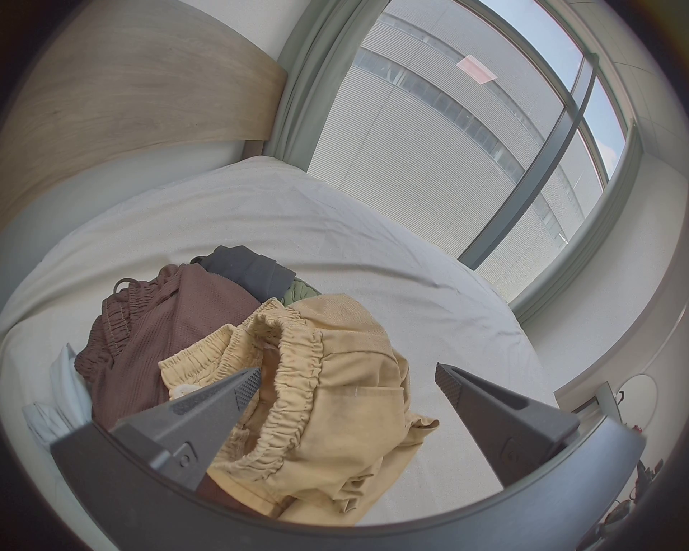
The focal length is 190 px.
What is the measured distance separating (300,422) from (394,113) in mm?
1280

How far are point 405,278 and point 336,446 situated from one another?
20.47 inches

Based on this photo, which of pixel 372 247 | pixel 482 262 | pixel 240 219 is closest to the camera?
pixel 240 219

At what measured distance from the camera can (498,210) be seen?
3.568 feet

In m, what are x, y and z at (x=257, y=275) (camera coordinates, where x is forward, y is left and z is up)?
(0.247, 0.121, 0.001)

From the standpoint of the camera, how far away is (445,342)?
16.66 inches

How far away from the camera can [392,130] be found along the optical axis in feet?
2.90

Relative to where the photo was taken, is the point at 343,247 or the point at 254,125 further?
the point at 254,125

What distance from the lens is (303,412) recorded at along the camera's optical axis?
8.9 centimetres

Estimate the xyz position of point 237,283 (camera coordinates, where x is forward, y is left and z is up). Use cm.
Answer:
(22.6, 14.0, -1.1)

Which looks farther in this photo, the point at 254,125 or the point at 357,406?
the point at 254,125

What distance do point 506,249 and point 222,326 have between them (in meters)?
1.71

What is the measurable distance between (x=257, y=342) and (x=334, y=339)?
7.9 centimetres

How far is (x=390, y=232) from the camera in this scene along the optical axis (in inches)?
32.99

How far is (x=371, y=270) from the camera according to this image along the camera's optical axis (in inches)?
19.45

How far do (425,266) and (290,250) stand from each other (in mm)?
573

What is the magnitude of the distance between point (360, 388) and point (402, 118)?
125.3cm

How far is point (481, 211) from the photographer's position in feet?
3.69

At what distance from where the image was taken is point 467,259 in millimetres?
1278

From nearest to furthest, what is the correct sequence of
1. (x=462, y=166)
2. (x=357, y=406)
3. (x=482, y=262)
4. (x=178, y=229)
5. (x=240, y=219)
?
(x=357, y=406) < (x=178, y=229) < (x=240, y=219) < (x=462, y=166) < (x=482, y=262)

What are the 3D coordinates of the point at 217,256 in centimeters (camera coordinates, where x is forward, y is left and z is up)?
(23.2, 17.9, 2.7)

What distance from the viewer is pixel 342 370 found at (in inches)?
4.48

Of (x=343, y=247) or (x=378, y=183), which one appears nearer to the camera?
(x=343, y=247)
